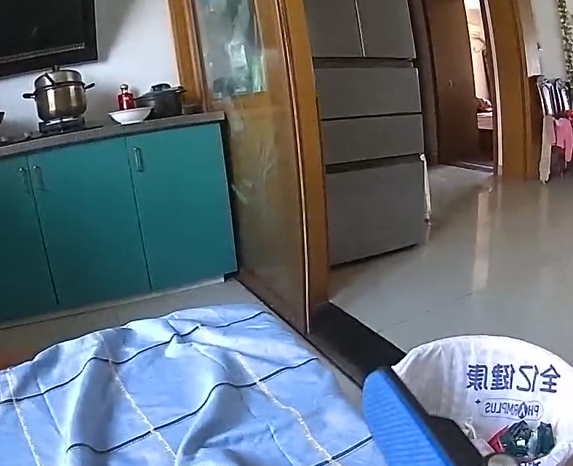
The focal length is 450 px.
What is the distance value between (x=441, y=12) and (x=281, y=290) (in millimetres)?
4349

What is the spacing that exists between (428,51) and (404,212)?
10.460 feet

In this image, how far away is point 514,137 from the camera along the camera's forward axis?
4.035m

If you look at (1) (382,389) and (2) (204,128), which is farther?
(2) (204,128)

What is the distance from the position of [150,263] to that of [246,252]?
1.454ft

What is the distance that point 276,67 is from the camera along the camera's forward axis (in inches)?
58.09

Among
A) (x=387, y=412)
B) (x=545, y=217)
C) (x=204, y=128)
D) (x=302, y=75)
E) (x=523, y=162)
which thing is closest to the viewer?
(x=387, y=412)

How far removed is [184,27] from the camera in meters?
2.174

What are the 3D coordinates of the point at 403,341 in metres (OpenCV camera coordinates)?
(0.440, 0.385, 1.571)

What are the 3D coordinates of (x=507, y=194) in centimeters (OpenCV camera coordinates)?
(196.3, -33.8, 357.6)

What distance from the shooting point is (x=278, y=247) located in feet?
5.744

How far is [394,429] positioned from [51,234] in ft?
6.206

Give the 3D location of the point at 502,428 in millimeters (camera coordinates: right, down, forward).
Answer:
(349, 285, 582)

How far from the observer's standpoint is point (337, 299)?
192.6cm

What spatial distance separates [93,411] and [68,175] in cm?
148.7

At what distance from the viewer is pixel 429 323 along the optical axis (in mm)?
1675

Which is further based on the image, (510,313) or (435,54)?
(435,54)

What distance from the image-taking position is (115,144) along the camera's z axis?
1.761 m

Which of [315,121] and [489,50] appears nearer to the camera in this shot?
[315,121]

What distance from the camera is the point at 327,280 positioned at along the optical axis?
182.0cm

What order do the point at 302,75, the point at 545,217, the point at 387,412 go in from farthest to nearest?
the point at 545,217
the point at 302,75
the point at 387,412

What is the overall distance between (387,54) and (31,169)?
5.814ft

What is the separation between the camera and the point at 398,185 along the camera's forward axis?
7.542 feet
